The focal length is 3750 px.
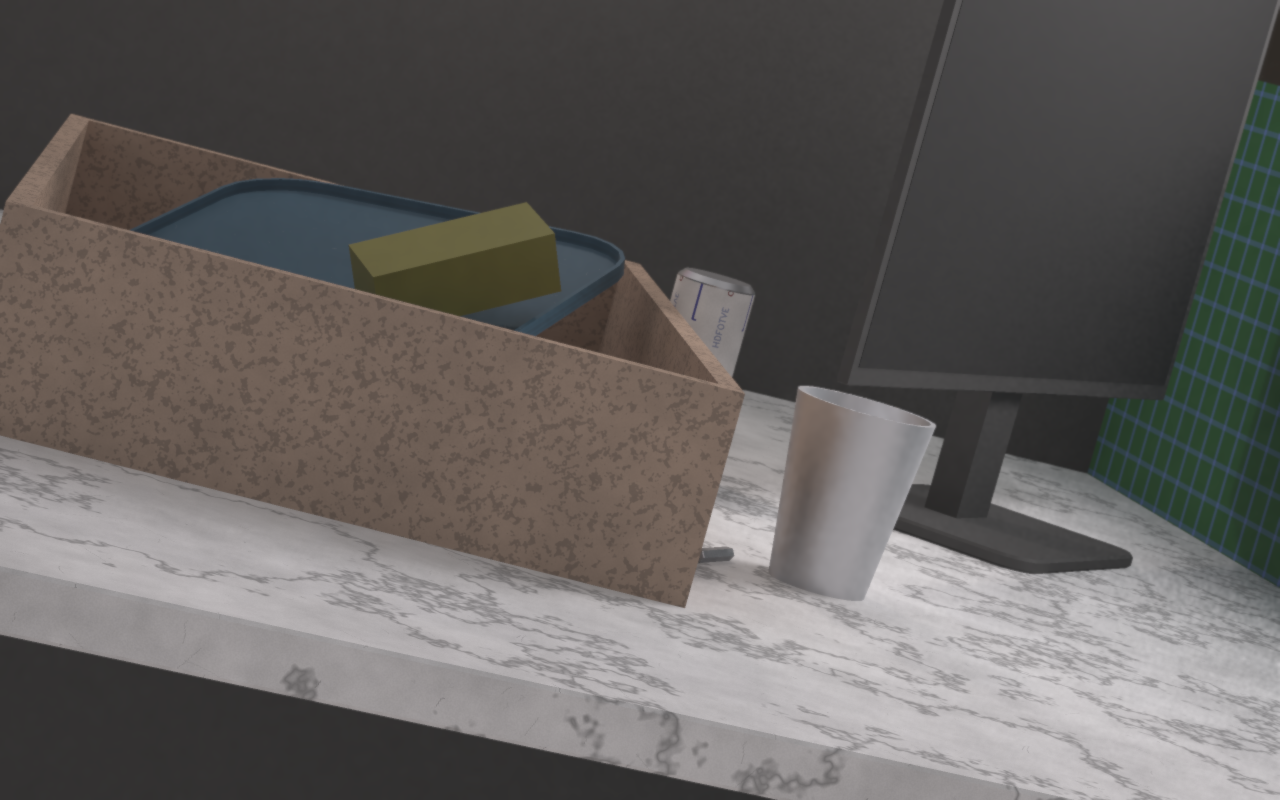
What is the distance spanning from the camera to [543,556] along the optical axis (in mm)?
1996

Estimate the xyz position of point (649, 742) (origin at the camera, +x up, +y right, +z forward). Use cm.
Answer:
(-15.8, 0.4, 172.9)

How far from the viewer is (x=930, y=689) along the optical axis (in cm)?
196.9

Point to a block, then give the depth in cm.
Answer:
[462, 262], 219.5 cm

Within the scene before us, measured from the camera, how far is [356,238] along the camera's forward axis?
2.377 m

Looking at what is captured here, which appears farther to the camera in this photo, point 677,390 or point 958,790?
point 677,390

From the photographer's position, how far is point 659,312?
2317 mm

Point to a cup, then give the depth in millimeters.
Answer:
[843,490], 2158 millimeters

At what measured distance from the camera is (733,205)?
3.054 m

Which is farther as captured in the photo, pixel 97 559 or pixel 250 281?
pixel 250 281

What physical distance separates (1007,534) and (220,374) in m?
0.778

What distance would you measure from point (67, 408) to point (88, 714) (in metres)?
1.088

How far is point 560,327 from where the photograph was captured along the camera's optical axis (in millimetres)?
2572

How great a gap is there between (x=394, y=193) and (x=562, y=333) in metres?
0.455

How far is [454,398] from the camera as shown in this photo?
1.979 metres

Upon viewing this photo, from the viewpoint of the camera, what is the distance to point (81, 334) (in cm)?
195.6

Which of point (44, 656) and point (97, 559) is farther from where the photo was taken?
point (44, 656)

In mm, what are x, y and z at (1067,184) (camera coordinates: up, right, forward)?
(147, 291, 2552)

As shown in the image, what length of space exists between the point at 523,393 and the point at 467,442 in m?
0.039
